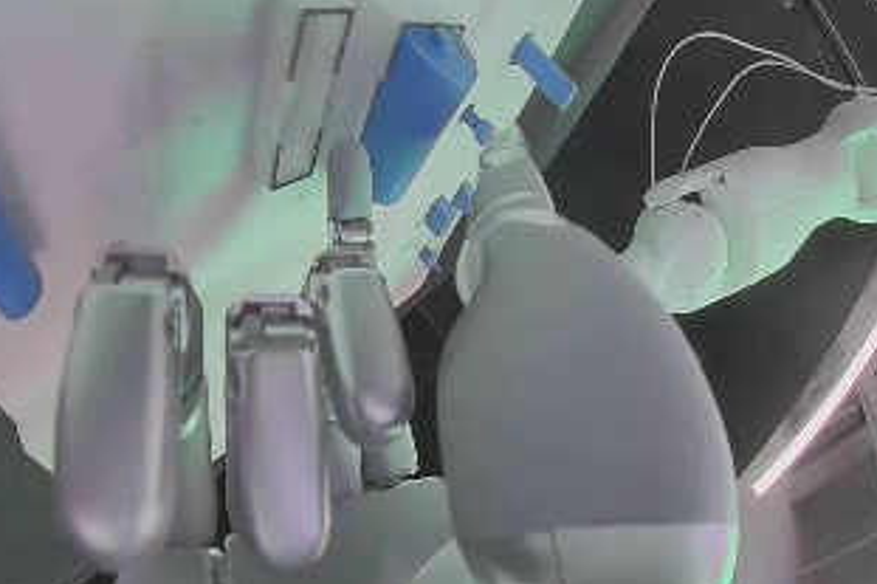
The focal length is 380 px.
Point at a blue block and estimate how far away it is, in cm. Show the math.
Location: (413, 105)
Opposite edges: (376, 99), (444, 126)
Size in pixels = sqrt((444 - 376)^2 + (126 - 99)^2) = 73 px
Real size: about 2.5 cm
Depth = focal length * real size / size in pixels = 380 * 2.5 / 73 = 13.0 cm
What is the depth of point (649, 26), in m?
0.573
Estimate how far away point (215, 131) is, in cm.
10.4
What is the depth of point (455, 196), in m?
0.321
